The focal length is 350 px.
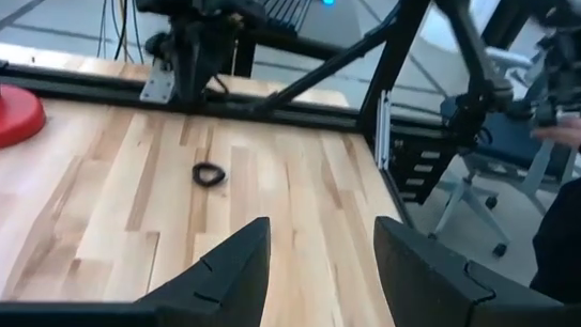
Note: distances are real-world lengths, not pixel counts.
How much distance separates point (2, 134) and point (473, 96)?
2.703 ft

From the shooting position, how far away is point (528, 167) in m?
1.463

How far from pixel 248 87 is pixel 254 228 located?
697 mm

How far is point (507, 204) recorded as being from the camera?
212.9cm

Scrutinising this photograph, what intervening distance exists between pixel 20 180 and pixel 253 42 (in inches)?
25.97

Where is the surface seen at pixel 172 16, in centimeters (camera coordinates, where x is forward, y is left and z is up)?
(43.7, 14.8, 18.5)

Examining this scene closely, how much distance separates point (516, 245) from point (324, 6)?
1.620 meters

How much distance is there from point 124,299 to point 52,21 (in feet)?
10.419

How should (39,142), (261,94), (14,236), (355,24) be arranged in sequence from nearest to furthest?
(14,236) → (39,142) → (261,94) → (355,24)

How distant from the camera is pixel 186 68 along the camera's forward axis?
433 mm

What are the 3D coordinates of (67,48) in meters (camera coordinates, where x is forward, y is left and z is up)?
(2.475, 1.586, 0.820)

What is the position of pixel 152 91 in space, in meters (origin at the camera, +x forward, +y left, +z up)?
(0.650, 0.258, 0.135)

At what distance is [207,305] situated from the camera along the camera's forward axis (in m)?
0.055

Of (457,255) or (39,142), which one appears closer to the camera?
(457,255)

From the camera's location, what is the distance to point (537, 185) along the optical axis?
1.441 meters

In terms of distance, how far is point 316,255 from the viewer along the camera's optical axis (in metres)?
0.464

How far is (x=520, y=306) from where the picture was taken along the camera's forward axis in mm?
55

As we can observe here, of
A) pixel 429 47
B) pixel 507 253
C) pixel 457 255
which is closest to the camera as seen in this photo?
pixel 457 255

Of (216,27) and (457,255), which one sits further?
(216,27)

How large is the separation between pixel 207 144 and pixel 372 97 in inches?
13.07

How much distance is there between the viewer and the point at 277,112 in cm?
70.2

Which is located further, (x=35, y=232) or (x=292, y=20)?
(x=292, y=20)

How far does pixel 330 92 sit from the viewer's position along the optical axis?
839 mm
